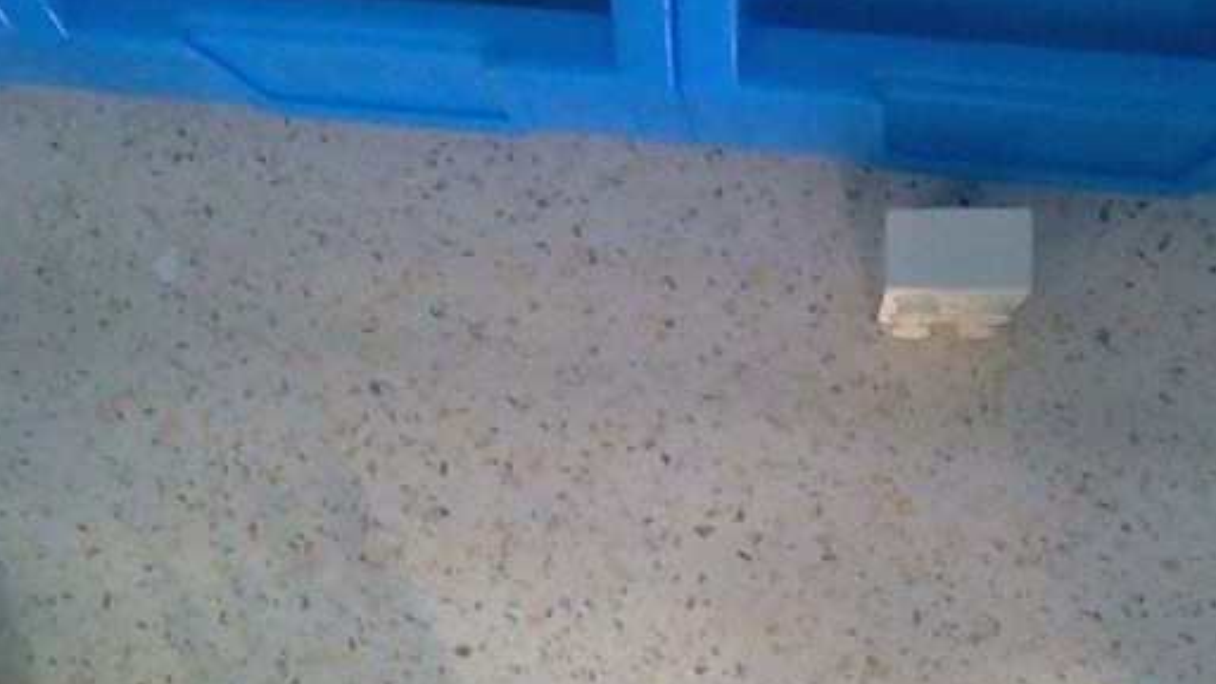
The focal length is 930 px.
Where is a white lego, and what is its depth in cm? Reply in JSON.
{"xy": [958, 271], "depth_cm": 20.4}
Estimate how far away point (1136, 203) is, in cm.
23.1
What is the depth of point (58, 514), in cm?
26.0
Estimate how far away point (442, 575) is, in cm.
24.6
